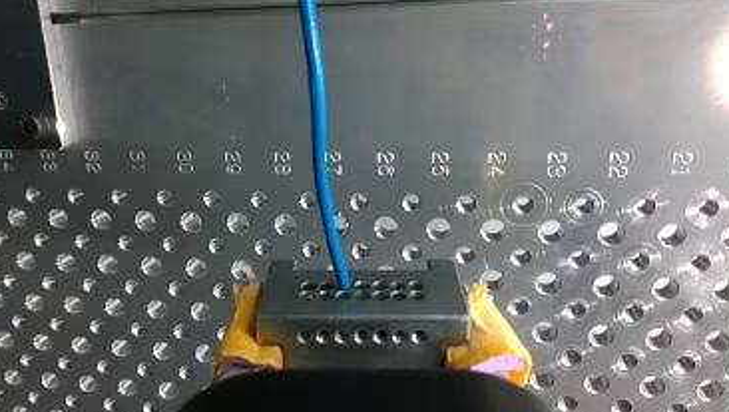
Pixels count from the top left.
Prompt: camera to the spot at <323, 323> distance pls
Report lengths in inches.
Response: It's about 4.9 inches away.

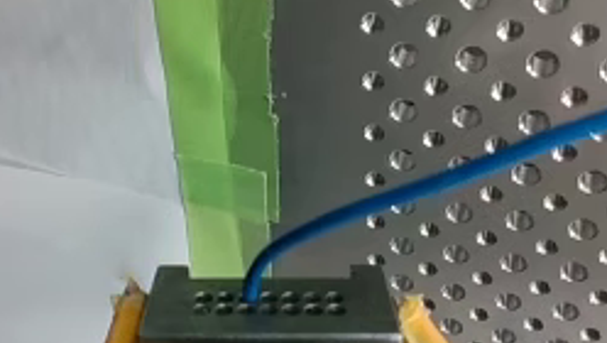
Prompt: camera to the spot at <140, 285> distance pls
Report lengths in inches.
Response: It's about 14.2 inches away.

